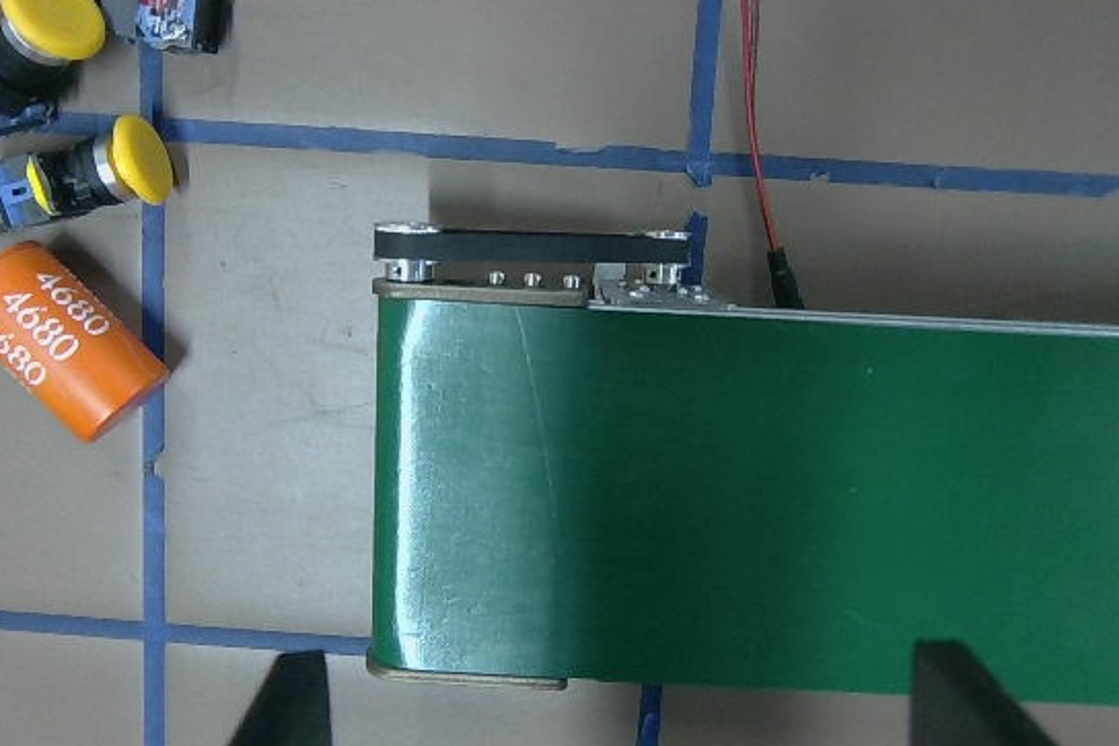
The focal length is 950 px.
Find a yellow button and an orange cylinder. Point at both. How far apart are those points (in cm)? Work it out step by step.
Yellow button: at (50, 11), depth ≈ 36.1 cm
Orange cylinder: at (50, 331), depth ≈ 39.1 cm
Offset across the image ≈ 12.3 cm
Depth offset = 39.1 − 36.1 = 3.0 cm
Distance = √(offset across the image² + depth offset²) = √(12.3² + 3.0²) = 12.7 cm
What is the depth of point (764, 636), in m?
0.37
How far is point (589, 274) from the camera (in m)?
0.38
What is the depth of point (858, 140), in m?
0.41
